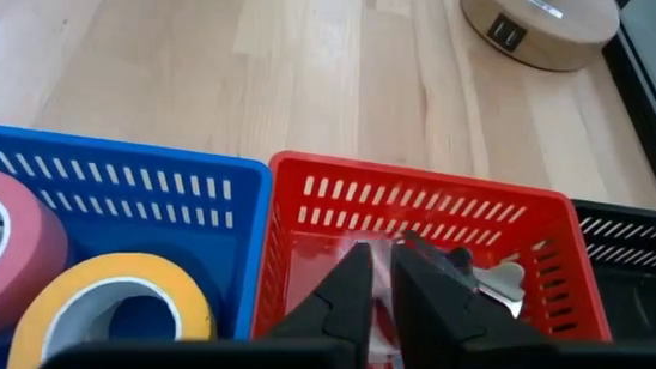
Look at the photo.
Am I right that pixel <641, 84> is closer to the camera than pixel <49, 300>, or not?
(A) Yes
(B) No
(B)

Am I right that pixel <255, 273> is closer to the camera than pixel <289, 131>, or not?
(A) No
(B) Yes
(B)

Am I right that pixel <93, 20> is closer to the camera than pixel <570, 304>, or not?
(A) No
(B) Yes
(A)

